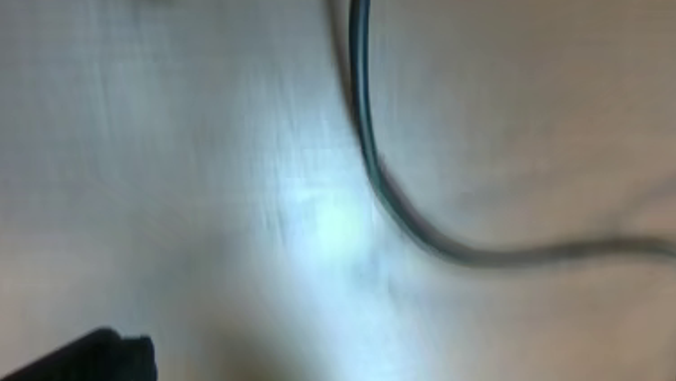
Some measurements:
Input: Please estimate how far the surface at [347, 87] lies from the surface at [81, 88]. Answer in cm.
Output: Best guess: 7.3 centimetres.
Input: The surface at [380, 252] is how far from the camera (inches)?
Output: That's 8.8 inches.
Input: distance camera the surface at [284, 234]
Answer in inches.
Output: About 8.2 inches from the camera.
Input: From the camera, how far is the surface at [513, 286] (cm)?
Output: Its depth is about 25.3 centimetres.
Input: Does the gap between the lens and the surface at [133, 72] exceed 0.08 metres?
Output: Yes.
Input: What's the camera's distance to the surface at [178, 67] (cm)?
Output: The depth is 16.7 centimetres.
